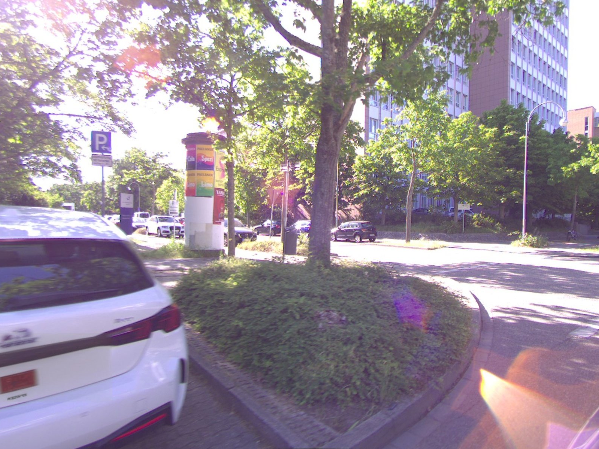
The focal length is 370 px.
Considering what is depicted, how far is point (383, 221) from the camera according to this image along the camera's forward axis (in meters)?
31.7

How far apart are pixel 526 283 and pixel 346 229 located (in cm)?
1758

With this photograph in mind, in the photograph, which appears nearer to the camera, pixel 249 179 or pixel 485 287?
pixel 485 287

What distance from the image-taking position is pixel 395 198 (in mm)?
30806

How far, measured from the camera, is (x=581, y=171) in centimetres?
2458

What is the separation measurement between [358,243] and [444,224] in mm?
7175

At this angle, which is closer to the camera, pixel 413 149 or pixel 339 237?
pixel 413 149

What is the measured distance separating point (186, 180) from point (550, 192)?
3220cm

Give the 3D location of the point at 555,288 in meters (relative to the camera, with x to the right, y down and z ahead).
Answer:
(5.82, 1.41, 8.26)

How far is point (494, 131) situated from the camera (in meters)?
27.5

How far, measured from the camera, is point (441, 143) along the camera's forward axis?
22910mm

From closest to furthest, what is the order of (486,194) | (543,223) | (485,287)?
(485,287) → (486,194) → (543,223)

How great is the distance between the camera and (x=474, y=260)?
14.1 metres

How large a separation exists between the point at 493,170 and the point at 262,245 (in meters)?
18.6

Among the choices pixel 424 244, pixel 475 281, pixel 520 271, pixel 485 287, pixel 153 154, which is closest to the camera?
pixel 485 287

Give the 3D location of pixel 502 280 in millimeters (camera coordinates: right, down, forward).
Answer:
(5214, 1378, 9338)

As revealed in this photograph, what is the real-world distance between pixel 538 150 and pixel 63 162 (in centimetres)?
4317

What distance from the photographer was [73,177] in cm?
3880

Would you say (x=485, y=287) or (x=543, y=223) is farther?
(x=543, y=223)

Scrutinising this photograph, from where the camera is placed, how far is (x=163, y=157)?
111ft

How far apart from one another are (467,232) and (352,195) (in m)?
9.76

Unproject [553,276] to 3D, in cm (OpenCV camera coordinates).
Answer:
(699, 138, 997)

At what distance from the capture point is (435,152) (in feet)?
69.0
